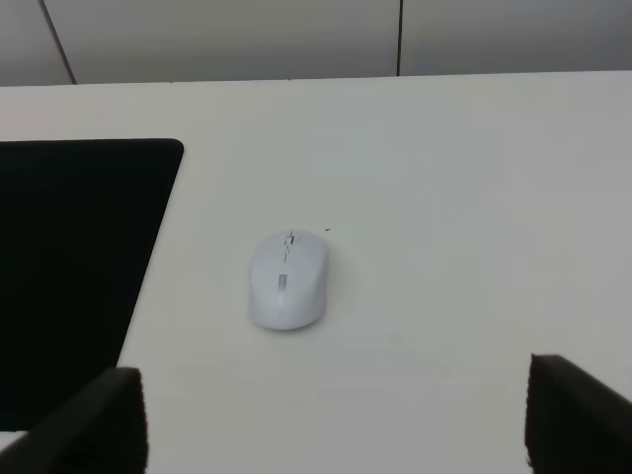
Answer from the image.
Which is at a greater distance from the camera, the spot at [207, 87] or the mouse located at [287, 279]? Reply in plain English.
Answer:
Looking at the spot at [207, 87] and the mouse located at [287, 279], the one further back is the spot at [207, 87].
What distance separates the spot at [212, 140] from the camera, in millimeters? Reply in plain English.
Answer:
The camera sees the spot at [212, 140] at a depth of 604 mm.
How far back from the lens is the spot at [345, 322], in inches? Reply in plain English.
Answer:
From where the picture was taken, the spot at [345, 322] is about 18 in away.
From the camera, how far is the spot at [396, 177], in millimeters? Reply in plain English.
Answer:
The estimated depth of the spot at [396, 177] from the camera is 555 mm.
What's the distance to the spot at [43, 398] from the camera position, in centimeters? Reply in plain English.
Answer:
The distance from the camera to the spot at [43, 398] is 42 cm.
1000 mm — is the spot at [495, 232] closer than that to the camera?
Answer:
yes
